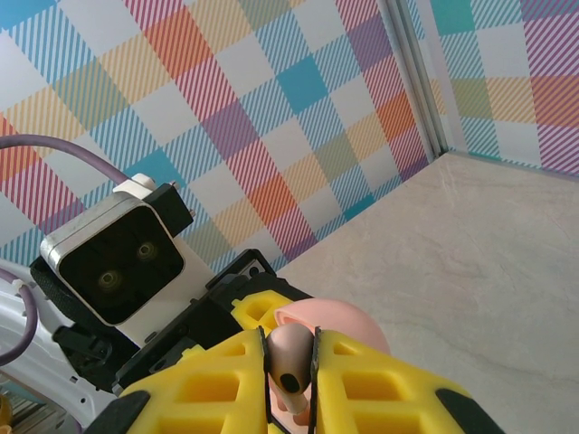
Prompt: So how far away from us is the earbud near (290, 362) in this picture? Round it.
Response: ~3 inches

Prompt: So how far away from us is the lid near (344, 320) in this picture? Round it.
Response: ~4 inches

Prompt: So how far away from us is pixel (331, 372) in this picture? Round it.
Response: ~3 inches

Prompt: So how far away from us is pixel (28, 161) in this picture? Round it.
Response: ~23 inches

